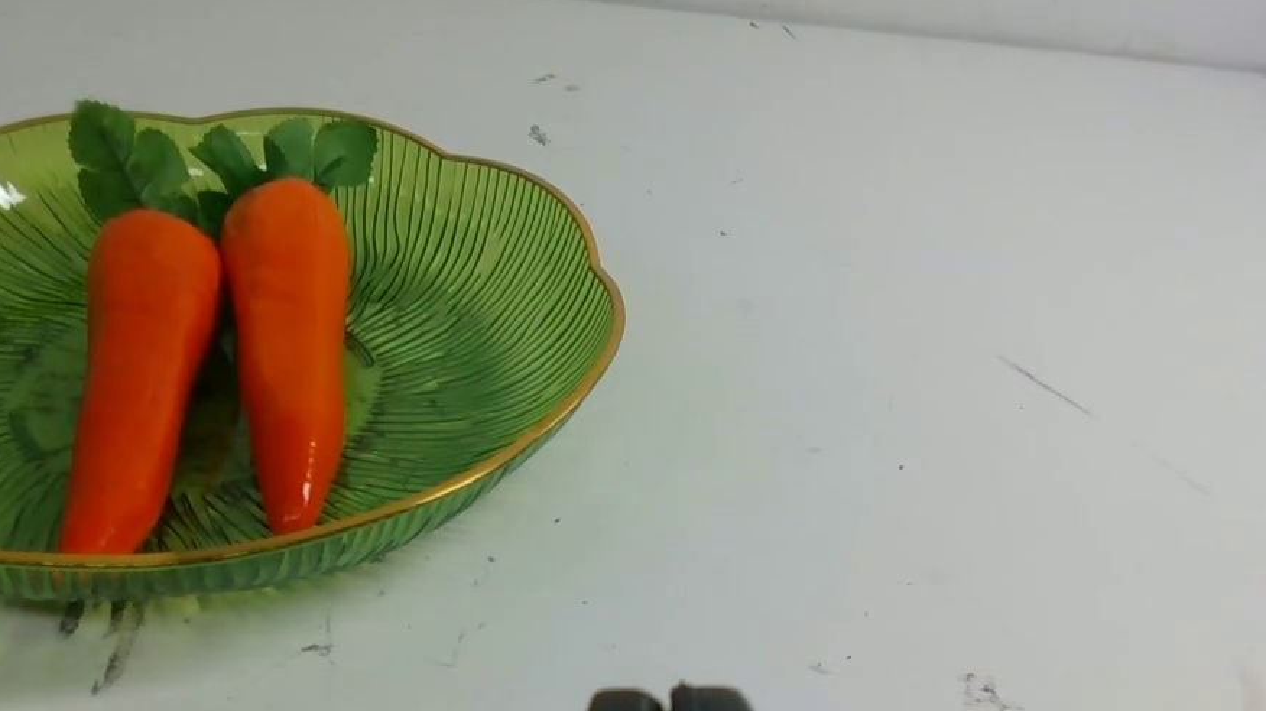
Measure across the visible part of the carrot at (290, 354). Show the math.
Real span: about 3.1 cm
Opposite edges: (238, 362), (345, 347)
Span in pixels = sqrt((345 - 238)^2 + (362 - 347)^2) = 108 px
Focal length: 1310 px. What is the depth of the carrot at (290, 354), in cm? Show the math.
Distance from the camera = focal length * real span / span in pixels = 1310 * 3.1 / 108 = 37.6 cm
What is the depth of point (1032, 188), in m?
0.579
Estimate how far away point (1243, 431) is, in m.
0.441
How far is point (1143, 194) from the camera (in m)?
0.581
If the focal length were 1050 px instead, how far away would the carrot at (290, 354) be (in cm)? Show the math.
Distance from the camera = focal length * real span / span in pixels = 1050 * 3.1 / 108 = 30.1 cm
